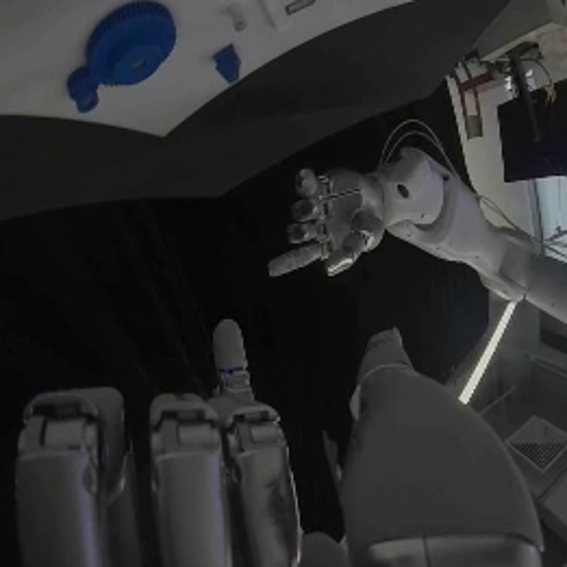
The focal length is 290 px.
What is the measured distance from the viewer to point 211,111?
13.57 inches

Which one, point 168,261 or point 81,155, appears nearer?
point 81,155

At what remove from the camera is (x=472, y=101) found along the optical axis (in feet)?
8.682

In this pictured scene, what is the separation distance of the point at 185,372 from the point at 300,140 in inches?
20.63

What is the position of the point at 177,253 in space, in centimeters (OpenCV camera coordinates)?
(-26.0, -6.7, 70.3)

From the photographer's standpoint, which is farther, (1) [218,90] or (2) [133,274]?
(2) [133,274]

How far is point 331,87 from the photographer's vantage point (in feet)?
1.424

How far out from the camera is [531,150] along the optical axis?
101.9 centimetres

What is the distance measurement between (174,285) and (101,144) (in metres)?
0.456

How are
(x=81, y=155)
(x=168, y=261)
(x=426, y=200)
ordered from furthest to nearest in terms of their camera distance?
1. (x=168, y=261)
2. (x=426, y=200)
3. (x=81, y=155)

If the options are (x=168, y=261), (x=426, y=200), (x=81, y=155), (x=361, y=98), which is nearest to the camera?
(x=81, y=155)

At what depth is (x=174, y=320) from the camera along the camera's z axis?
0.695m

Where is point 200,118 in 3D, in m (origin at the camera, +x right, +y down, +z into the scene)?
(-0.101, -0.167, 0.345)

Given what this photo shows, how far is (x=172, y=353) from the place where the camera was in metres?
0.686

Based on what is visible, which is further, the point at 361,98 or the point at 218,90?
the point at 361,98

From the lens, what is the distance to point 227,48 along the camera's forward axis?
23.9 cm

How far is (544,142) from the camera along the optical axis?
3.026 feet

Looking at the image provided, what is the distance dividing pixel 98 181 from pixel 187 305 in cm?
41.3

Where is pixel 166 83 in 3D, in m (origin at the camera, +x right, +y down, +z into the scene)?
(-0.106, -0.150, 0.242)

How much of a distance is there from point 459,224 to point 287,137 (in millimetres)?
366

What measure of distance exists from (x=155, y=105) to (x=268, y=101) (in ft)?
0.581

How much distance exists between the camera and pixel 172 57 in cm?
21.5

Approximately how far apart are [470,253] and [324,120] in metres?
0.355
